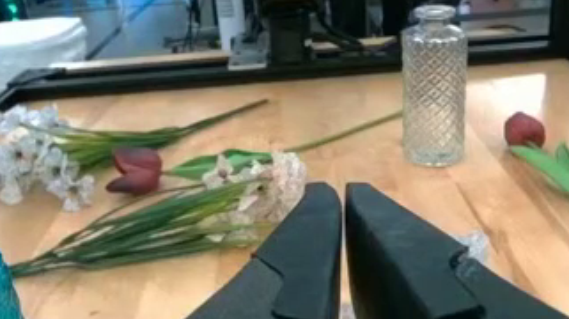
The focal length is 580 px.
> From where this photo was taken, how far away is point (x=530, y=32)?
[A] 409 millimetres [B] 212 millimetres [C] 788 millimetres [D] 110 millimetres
[C]
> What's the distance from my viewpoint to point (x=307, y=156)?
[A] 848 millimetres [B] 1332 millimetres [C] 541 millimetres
[C]
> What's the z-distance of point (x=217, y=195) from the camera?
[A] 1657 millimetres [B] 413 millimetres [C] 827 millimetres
[B]
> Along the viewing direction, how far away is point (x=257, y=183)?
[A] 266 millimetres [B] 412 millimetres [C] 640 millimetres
[B]
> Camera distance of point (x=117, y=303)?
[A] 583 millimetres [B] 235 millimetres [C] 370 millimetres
[C]
